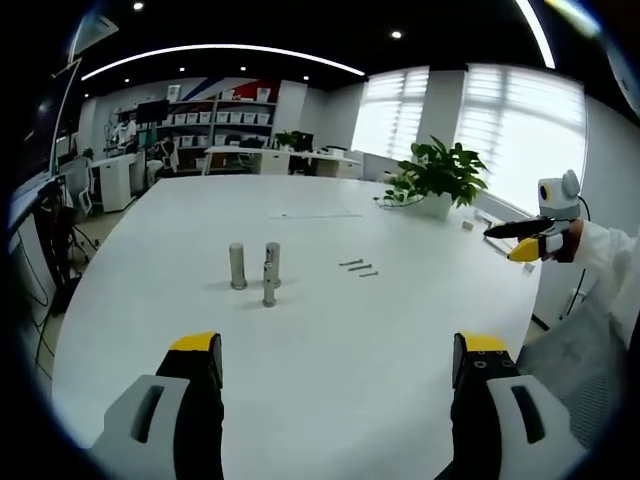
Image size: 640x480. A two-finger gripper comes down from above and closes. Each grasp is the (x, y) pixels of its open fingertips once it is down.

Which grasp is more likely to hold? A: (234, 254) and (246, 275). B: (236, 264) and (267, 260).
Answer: A

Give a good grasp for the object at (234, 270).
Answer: [[224, 265], [250, 265]]

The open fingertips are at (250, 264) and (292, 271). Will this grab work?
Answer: Yes

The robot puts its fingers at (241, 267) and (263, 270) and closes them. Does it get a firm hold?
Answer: No

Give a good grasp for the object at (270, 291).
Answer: [[256, 270], [282, 274]]

